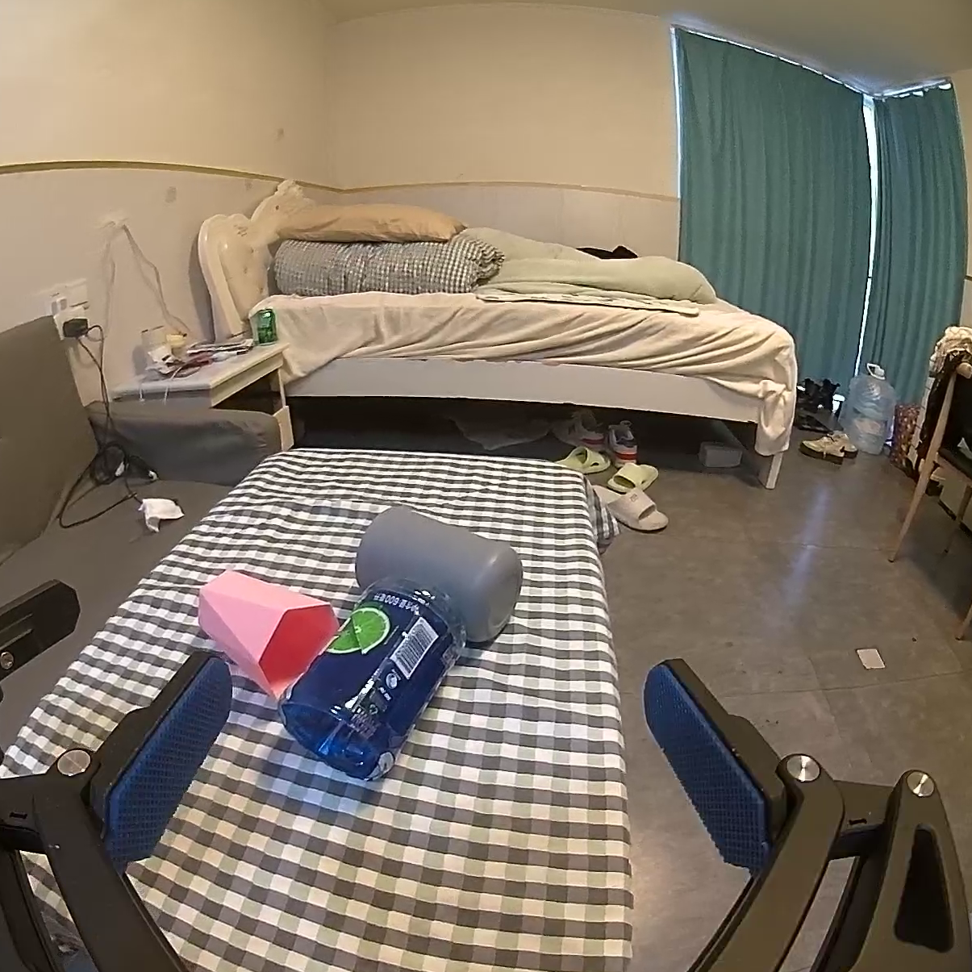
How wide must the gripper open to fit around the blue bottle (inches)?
2.3
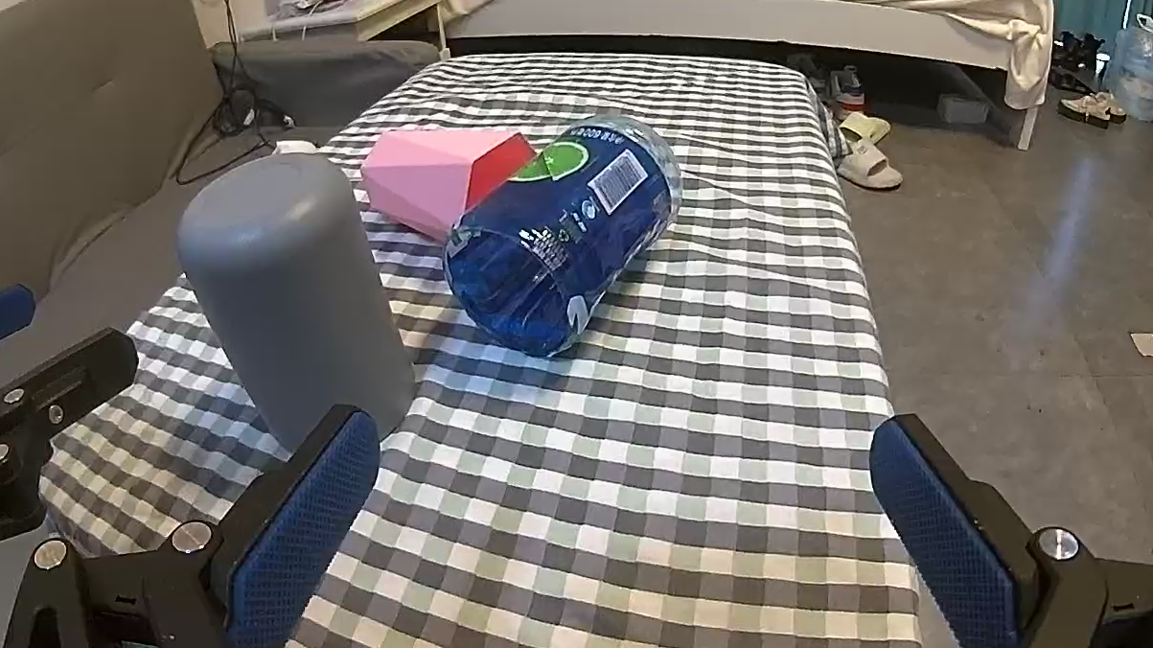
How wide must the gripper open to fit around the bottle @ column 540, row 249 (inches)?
2.3
